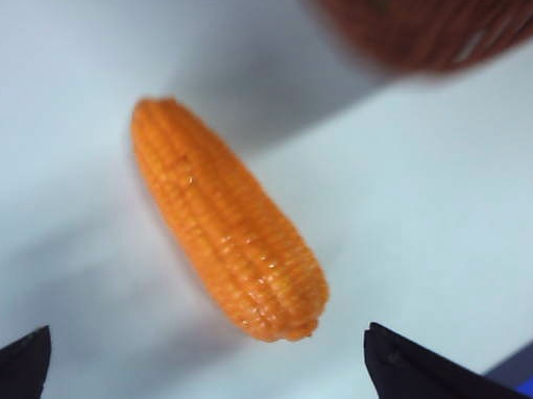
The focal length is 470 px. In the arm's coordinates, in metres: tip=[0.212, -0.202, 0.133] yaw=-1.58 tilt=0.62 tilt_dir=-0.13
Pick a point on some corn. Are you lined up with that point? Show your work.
Corn: pixel (228, 234)
Where the gripper would land if it went straight down: (190, 354)
Gap right in the picture ~ 0.014 m
Gap up in the picture ~ 0.047 m
Picture right, in the arm's axes = (cos(yaw), sin(yaw)) = (cos(-1.58), sin(-1.58)) = (-0.009, -1.000)
Picture up, in the arm's axes = (-sin(yaw), cos(yaw)) = (1.000, -0.009)
Move = gap right * picture right + gap up * picture up = 0.014 * (-0.009, -1.000) + 0.047 * (1.000, -0.009) = (0.047, -0.014) m
Goal = tip + move = (0.212, -0.202) + (0.047, -0.014) = (0.259, -0.216) m
Length of the move = sqrt(0.047**2 + (-0.014)**2) = 0.049 m
Lined up (within 0.02 m)? 0.049 >= 0.02, so no
